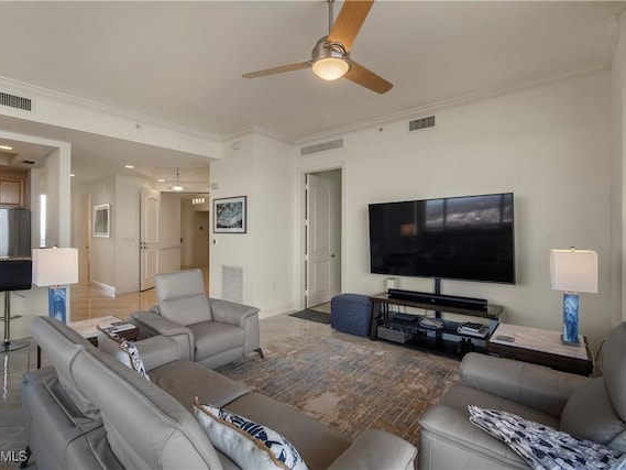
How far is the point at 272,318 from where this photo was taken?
194 inches

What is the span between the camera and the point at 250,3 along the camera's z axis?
219 centimetres

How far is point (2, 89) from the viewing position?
3154 millimetres

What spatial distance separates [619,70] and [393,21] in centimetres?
181

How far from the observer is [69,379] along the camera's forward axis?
1.25 metres

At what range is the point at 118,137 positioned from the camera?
404cm

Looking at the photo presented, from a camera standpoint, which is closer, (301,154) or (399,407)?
(399,407)

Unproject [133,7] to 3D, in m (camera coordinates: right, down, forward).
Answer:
(-1.26, -1.60, 2.19)

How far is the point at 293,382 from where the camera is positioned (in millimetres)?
2822

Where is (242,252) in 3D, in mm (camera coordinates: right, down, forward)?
(-1122, 278, 4983)

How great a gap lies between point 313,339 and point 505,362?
2389 millimetres

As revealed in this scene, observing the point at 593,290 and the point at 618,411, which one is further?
the point at 593,290

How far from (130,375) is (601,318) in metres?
4.03

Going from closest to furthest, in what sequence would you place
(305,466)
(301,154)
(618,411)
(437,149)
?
1. (305,466)
2. (618,411)
3. (437,149)
4. (301,154)

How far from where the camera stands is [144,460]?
89cm

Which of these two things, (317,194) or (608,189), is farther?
(317,194)

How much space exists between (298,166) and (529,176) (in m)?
3.32

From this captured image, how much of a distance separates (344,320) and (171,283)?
2.21m

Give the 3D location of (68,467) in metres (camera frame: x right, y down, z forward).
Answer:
(-0.90, 0.85, 1.14)

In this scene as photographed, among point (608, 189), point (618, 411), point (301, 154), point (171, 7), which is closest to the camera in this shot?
point (618, 411)

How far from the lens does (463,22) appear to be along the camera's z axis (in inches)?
97.1

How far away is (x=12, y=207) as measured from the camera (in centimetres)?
529

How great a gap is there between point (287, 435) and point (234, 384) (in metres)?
0.60
